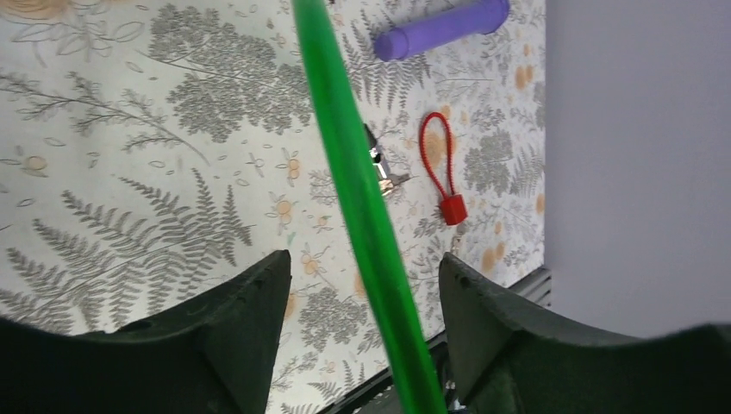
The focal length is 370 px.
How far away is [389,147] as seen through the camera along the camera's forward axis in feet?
1.284

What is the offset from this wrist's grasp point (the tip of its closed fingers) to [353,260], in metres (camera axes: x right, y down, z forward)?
(-0.011, 0.030, 0.215)

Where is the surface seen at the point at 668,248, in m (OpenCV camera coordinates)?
(0.509, 0.064, 0.619)

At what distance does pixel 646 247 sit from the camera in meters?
0.642

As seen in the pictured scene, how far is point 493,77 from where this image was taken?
0.543 metres

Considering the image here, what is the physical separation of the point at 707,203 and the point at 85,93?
0.789 m

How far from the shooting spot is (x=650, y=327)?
65.4 centimetres

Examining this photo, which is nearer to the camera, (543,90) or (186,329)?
(186,329)

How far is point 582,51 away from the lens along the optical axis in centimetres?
66.3

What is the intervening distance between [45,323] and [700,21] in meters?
0.839

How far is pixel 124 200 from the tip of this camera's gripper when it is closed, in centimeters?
16.7

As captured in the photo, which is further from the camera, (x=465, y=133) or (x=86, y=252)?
(x=465, y=133)

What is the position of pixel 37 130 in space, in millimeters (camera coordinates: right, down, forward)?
(-175, -43, 195)

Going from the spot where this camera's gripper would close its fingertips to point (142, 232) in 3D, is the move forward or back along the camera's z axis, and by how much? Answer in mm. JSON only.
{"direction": "forward", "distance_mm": 84}

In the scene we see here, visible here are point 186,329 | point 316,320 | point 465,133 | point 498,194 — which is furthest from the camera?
point 498,194

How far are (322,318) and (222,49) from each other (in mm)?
237

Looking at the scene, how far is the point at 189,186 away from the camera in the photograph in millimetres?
251

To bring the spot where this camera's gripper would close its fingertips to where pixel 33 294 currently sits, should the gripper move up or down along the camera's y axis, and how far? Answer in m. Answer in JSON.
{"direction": "down", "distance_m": 0.026}

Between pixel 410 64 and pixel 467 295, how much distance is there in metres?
0.356

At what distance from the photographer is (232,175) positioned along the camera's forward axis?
0.272 meters

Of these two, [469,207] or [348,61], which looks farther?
[469,207]

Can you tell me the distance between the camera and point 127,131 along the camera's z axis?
0.732ft

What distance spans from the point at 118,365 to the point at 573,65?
31.69 inches

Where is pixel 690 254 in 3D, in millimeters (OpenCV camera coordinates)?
(529, 72, 601)

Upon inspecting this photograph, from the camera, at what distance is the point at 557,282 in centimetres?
75.7

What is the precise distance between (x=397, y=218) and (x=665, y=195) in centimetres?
50.8

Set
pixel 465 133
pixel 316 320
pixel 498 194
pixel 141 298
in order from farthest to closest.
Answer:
pixel 498 194, pixel 465 133, pixel 316 320, pixel 141 298
